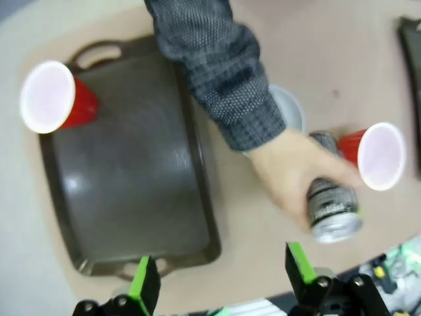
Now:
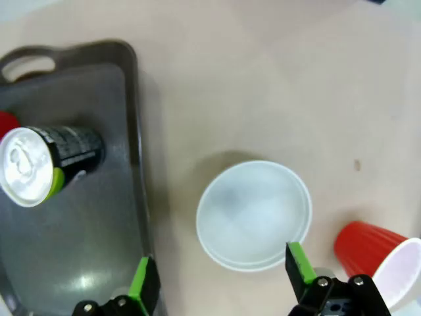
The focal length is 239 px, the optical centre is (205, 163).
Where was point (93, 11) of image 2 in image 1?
[142, 18]
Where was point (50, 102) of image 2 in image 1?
[122, 72]
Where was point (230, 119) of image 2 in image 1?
hidden
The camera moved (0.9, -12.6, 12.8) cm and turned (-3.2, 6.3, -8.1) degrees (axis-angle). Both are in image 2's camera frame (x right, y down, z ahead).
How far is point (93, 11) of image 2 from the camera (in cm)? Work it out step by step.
Same point in image 1: (142, 18)
Lens distortion: too large to triangulate
Depth ≈ 20.0 cm
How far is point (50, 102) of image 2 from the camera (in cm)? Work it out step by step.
Same point in image 1: (122, 72)
Lens distortion: too large to triangulate
Depth ≈ 20.7 cm
